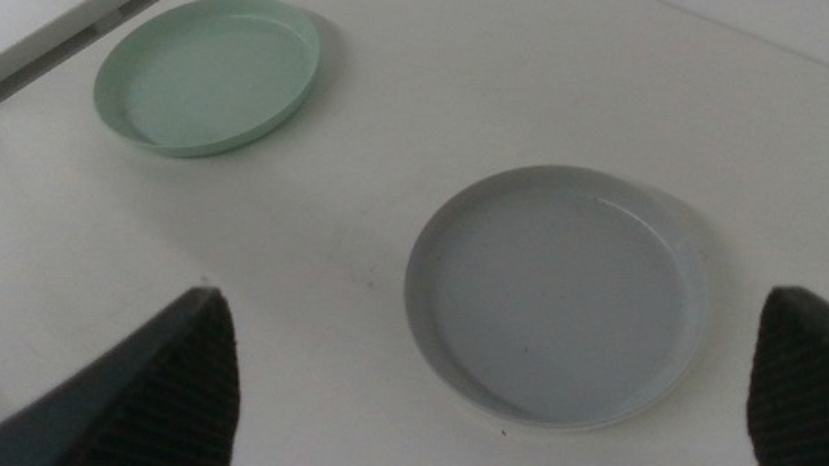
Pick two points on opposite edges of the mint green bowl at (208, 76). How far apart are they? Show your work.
Physical size ≈ 18.5 cm
Edges: (98, 113), (318, 40)
Apparent size = √((318 - 98)² + (113 - 40)²) = 232 px
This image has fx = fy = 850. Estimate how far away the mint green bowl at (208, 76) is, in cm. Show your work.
Distance = focal length × physical size / apparent size = 850 × 18.5 / 232 = 67.8 cm
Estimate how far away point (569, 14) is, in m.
0.74
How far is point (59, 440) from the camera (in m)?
0.08
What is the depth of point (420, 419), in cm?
48.9
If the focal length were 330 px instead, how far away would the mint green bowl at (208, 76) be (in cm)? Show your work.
Distance = focal length × physical size / apparent size = 330 × 18.5 / 232 = 26.3 cm
